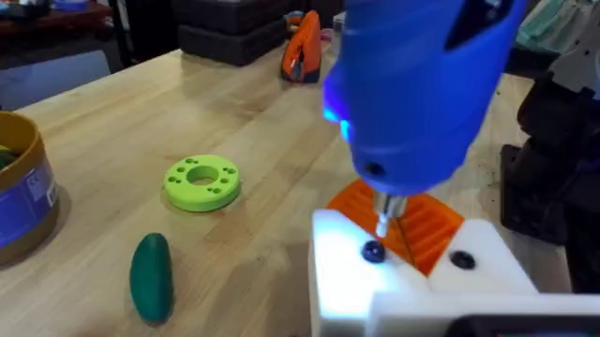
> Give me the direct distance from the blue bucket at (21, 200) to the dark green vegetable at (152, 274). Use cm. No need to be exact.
about 13 centimeters
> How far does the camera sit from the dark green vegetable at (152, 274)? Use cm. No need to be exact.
about 29 centimeters
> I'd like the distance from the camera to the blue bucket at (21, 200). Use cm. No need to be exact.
about 29 centimeters
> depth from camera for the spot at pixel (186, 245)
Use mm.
about 350 millimeters
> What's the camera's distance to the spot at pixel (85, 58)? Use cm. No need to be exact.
about 138 centimeters
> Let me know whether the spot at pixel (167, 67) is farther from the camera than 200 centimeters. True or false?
false
